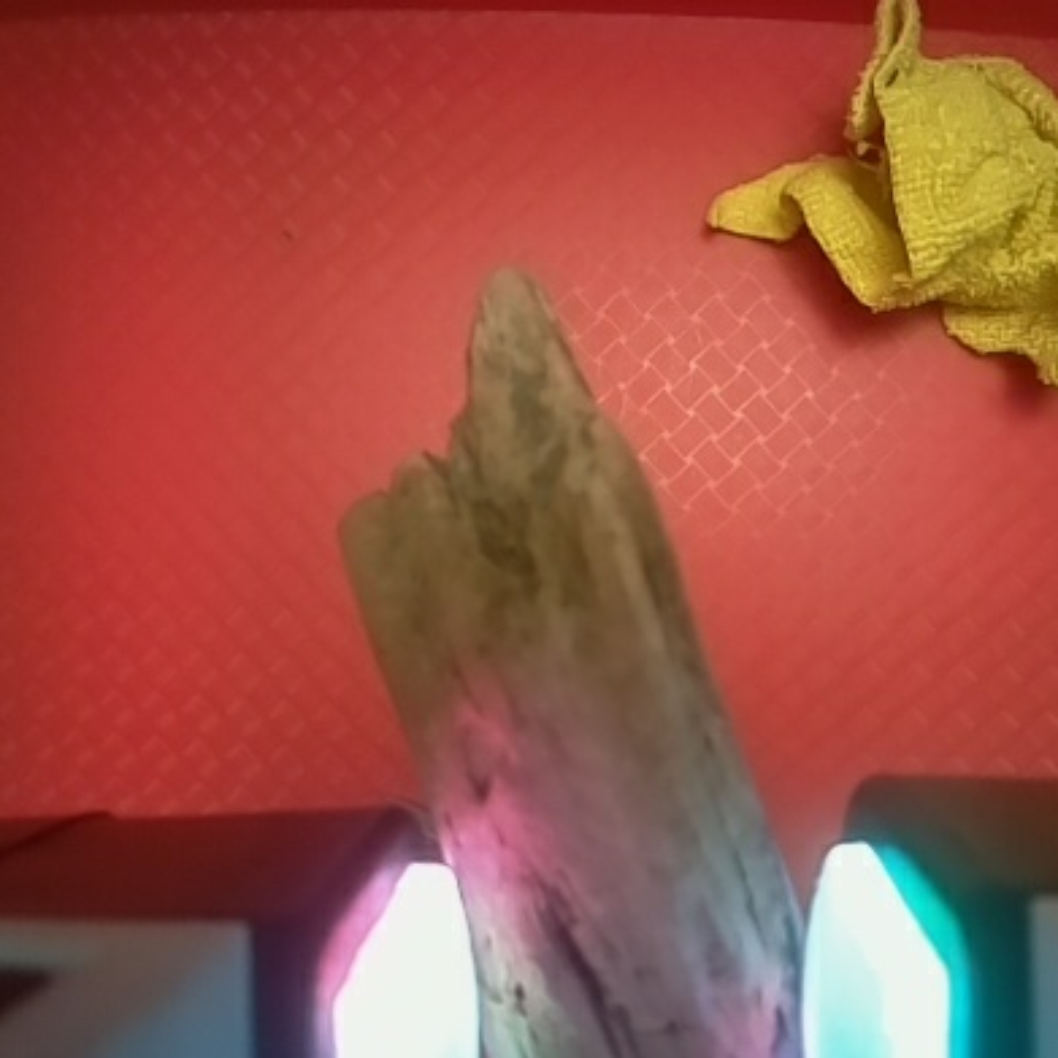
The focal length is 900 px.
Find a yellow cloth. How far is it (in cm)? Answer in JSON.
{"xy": [975, 201], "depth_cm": 17.3}
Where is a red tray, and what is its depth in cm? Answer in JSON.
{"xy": [155, 196], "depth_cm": 22.1}
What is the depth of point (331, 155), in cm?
22.0
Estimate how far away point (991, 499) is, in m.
0.22
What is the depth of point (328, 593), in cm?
22.3
